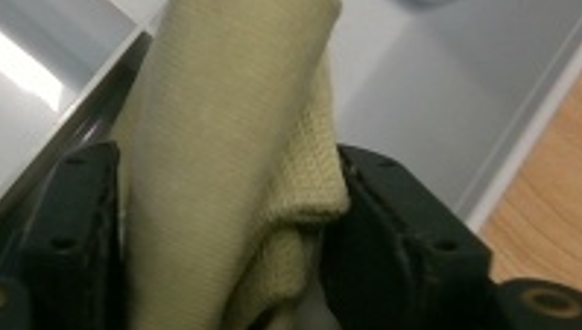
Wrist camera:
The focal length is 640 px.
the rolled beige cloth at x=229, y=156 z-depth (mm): 74
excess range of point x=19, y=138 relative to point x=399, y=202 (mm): 69
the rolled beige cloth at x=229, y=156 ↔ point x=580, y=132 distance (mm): 169
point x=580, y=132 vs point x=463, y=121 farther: point x=580, y=132
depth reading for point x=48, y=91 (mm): 156
